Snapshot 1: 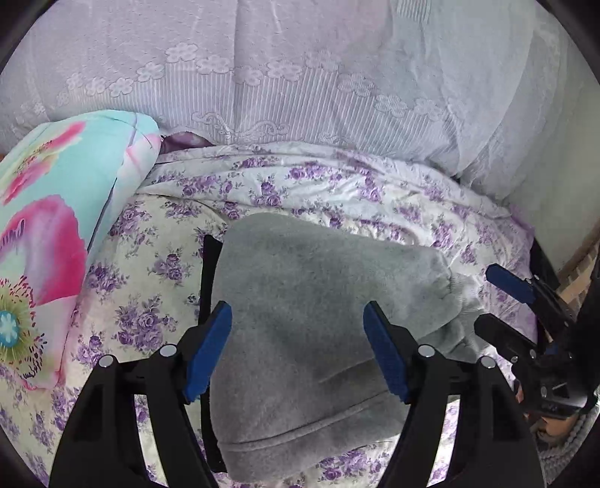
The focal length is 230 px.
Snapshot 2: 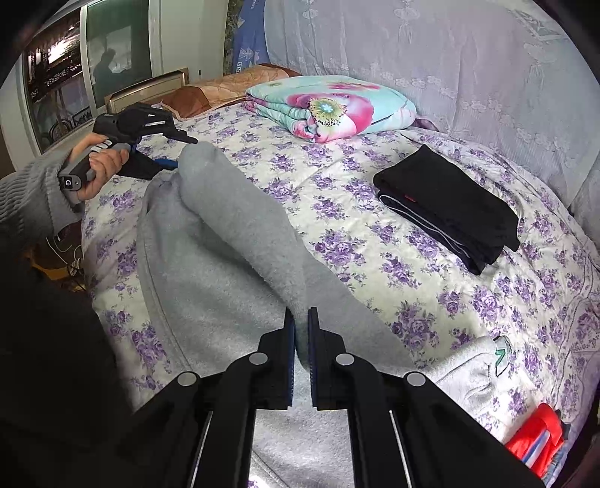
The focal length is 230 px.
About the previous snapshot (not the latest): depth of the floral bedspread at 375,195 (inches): 13
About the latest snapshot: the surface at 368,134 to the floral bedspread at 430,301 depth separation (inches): 12
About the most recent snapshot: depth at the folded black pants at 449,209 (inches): 13
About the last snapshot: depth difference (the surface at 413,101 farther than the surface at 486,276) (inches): 11
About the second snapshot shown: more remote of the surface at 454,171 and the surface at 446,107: surface at 446,107
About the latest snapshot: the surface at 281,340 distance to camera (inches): 4
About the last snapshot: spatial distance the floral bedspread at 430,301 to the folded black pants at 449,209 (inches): 7
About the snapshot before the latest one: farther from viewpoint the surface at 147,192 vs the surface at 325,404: surface at 147,192
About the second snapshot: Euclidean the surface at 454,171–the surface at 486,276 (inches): 9
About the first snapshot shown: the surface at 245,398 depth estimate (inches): 5
